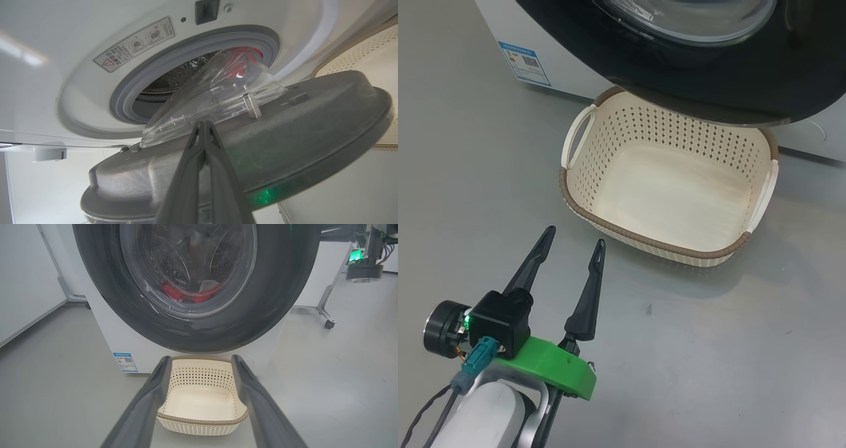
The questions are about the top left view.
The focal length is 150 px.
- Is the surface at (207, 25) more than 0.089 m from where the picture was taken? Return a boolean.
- True
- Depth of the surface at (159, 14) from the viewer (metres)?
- 0.14 m
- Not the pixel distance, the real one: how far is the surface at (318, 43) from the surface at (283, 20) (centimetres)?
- 11 cm
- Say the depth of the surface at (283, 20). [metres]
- 0.19 m
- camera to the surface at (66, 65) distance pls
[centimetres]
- 15 cm
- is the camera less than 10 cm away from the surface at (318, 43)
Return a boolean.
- False
